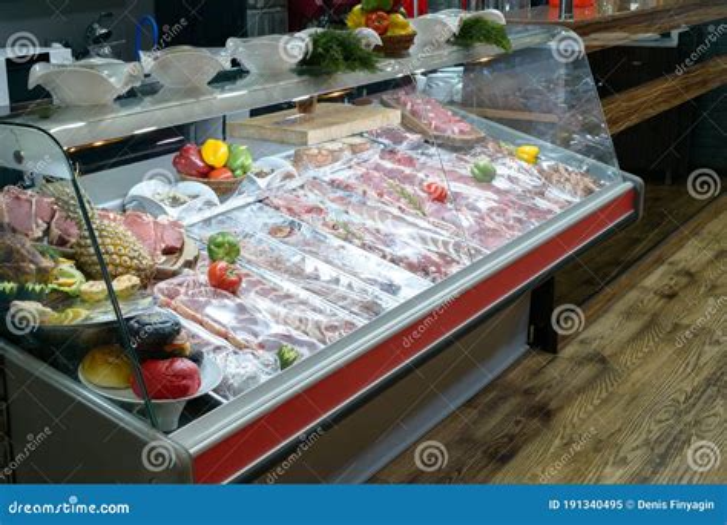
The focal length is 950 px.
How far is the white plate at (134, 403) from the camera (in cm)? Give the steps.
Opposite edges: (80, 381), (223, 371)
Physical size ≈ 33.3 cm
Apparent size = √((223 - 80)² + (381 - 371)²) = 143 px
Depth = focal length × physical size / apparent size = 950 × 33.3 / 143 = 221.2 cm
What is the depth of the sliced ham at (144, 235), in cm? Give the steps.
Opposite edges: (123, 213), (160, 256)
Physical size ≈ 16.7 cm
Apparent size = √((160 - 123)² + (256 - 213)²) = 57 px
Depth = focal length × physical size / apparent size = 950 × 16.7 / 57 = 278.3 cm
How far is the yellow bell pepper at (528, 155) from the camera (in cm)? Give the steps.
Opposite edges: (515, 153), (539, 153)
Physical size ≈ 11.5 cm
Apparent size = 539 - 515 = 24 px
Depth = focal length × physical size / apparent size = 950 × 11.5 / 24 = 455.2 cm
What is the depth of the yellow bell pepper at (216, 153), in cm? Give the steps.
Opposite edges: (214, 138), (214, 168)
Physical size ≈ 10.2 cm
Apparent size = 168 - 138 = 30 px
Depth = focal length × physical size / apparent size = 950 × 10.2 / 30 = 323.0 cm
